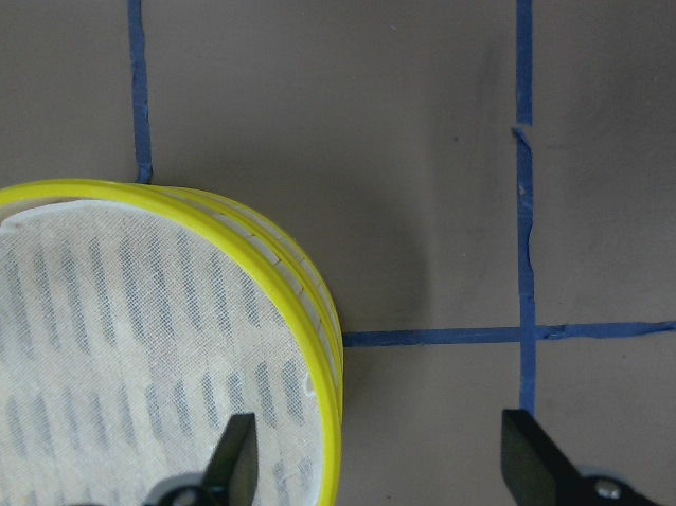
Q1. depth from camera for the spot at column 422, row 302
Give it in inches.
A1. 12.6

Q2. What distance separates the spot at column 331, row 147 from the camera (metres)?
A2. 0.311

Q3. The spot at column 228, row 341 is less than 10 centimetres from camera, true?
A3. no

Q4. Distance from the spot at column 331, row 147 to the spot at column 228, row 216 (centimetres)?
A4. 10.5

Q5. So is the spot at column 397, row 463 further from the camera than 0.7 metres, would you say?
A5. no

